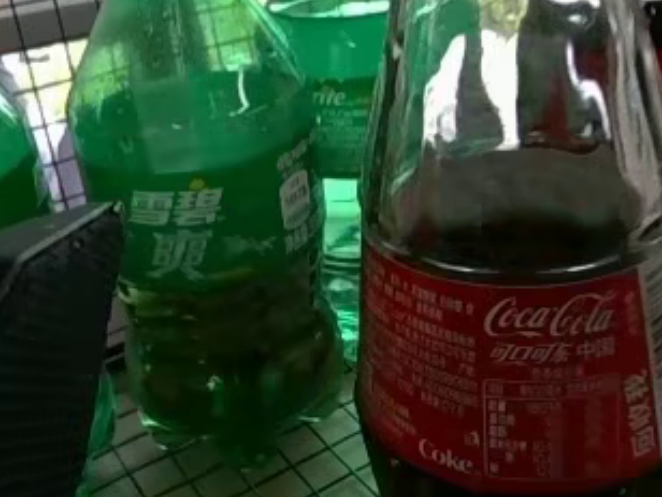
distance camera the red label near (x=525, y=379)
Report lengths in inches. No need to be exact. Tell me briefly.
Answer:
4 inches from the camera.
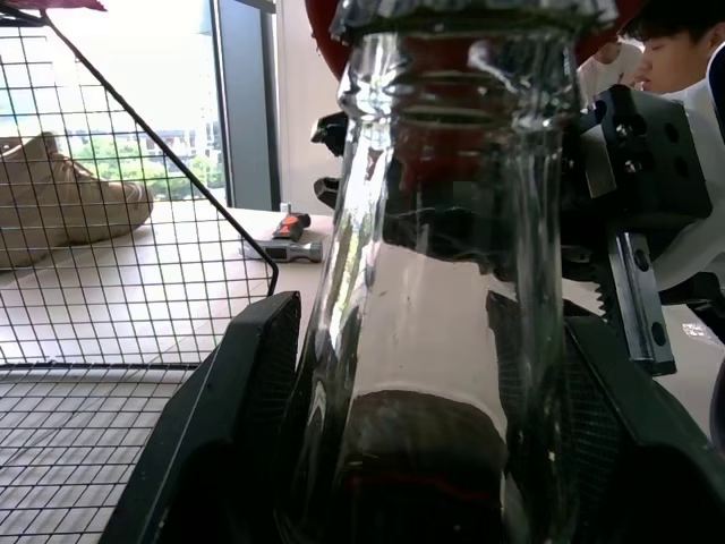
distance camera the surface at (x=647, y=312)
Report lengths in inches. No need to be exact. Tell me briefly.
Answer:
5 inches from the camera.
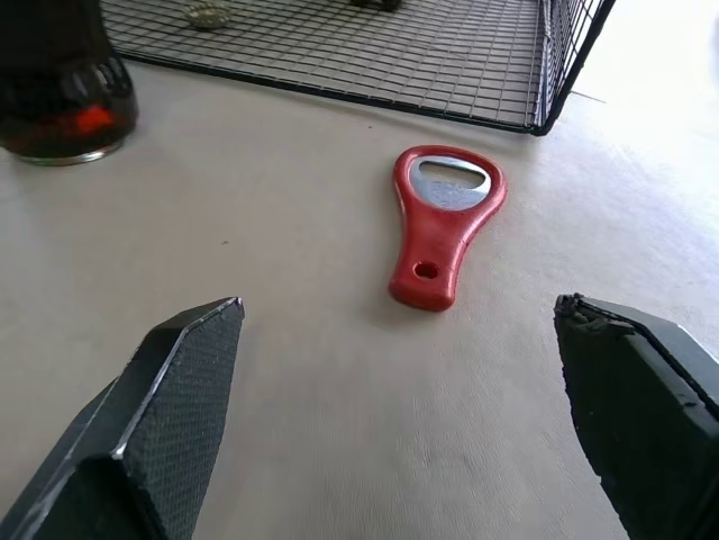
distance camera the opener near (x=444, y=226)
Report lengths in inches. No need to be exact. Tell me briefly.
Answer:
6 inches from the camera.
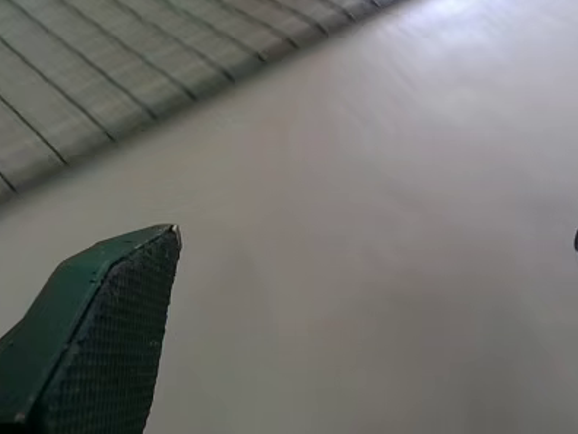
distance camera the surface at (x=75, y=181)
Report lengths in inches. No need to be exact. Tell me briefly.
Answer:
5 inches from the camera.
